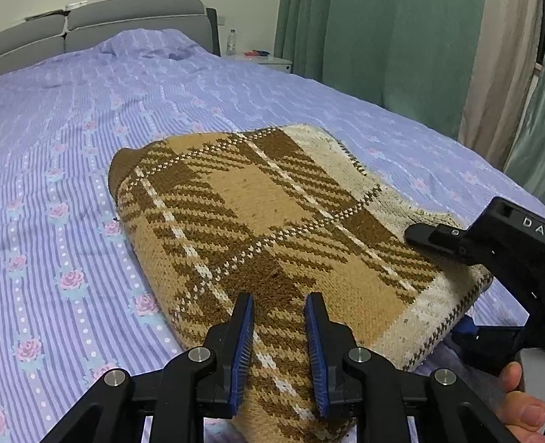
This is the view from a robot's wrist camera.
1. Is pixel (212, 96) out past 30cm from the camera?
yes
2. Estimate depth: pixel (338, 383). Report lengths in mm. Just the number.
70
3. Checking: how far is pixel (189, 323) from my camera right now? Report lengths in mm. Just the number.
131
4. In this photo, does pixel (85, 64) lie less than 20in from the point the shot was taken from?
no
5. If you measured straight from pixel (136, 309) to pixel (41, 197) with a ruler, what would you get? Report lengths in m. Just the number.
0.182
